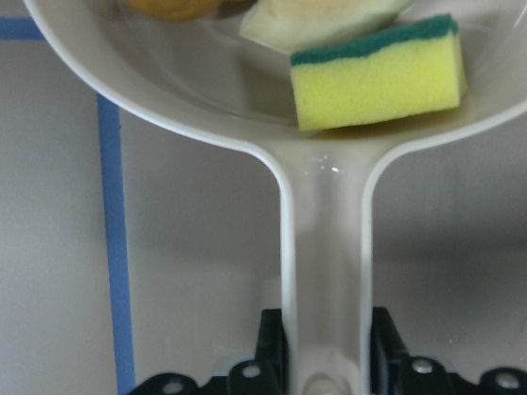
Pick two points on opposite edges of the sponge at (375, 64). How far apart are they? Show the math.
Actual size ≈ 3.0 cm
Edges: (370, 35), (386, 120)
Size in the image = √((386 - 370)² + (120 - 35)²) = 86 px
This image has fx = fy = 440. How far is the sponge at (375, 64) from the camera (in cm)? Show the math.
Depth = focal length × actual size / size in the image = 440 × 3.0 / 86 = 15.3 cm
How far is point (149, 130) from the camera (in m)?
0.209
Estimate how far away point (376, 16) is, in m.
0.169
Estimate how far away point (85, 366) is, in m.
0.233
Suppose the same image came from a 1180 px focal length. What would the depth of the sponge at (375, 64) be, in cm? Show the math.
Depth = focal length × actual size / size in the image = 1180 × 3.0 / 86 = 41.2 cm
